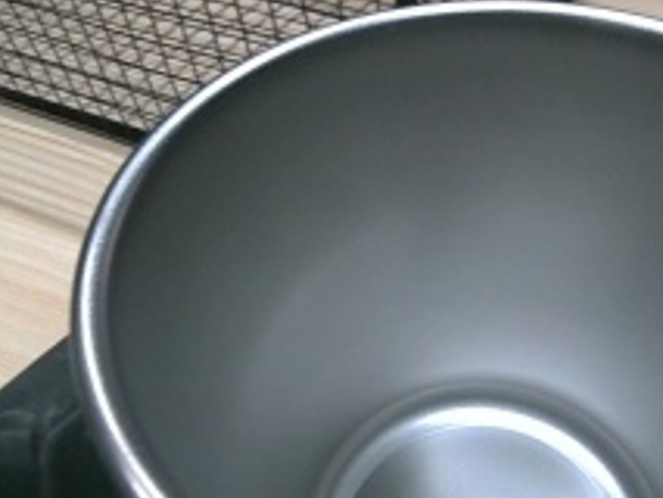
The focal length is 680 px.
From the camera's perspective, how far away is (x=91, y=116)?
0.32 metres

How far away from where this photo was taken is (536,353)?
0.11 metres

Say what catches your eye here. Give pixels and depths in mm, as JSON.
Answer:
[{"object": "steel cup", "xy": [546, 315], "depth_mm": 111}]

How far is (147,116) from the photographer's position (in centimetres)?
32.9

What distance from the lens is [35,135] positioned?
331 millimetres

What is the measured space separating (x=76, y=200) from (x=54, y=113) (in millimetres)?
60

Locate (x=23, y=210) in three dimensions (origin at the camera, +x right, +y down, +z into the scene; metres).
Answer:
(-0.123, -0.015, 0.297)

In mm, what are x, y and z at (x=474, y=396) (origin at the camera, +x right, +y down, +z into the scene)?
(26, 27, 118)

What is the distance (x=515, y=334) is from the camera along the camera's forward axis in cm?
11.4

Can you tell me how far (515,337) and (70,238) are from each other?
0.704ft

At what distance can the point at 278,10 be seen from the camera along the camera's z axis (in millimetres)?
390

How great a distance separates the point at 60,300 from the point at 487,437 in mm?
192

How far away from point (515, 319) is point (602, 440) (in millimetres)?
25

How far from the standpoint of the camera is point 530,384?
11.5 centimetres

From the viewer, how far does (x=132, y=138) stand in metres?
0.31

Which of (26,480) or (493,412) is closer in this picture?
(26,480)

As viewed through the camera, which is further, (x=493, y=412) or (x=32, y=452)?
(x=493, y=412)
